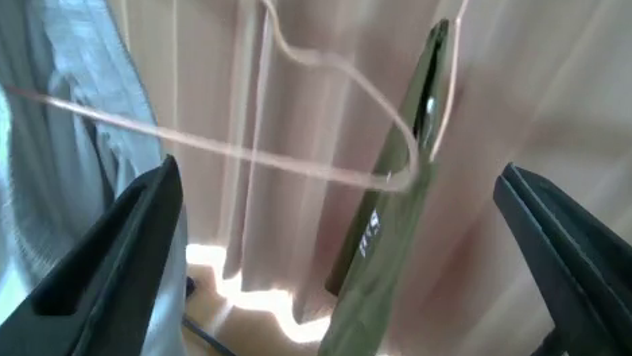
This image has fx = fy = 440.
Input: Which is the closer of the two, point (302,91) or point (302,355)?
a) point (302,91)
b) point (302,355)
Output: a) point (302,91)
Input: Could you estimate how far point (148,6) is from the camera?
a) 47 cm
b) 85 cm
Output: b) 85 cm
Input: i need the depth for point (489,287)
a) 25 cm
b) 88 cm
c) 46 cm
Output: b) 88 cm
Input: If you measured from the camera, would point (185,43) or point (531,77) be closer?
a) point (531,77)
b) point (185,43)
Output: a) point (531,77)
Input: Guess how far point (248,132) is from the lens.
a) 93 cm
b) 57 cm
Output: a) 93 cm
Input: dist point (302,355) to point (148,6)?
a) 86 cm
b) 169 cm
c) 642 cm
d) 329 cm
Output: a) 86 cm
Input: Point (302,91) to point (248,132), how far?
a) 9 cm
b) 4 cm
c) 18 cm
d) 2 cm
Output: c) 18 cm
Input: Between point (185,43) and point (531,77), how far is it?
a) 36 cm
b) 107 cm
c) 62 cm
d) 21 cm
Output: c) 62 cm
